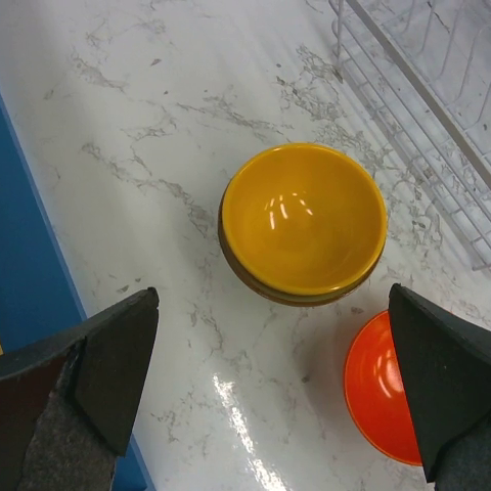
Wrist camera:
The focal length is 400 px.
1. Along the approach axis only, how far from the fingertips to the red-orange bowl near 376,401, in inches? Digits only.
0.9
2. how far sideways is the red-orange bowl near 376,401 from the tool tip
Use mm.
right: 78
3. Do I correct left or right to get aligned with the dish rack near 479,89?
right
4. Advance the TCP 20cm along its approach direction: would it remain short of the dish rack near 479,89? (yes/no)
Yes
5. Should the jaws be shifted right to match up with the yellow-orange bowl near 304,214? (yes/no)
Yes
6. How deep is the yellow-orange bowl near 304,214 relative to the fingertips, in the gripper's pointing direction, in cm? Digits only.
13.2
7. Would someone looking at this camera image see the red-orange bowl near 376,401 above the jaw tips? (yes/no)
No
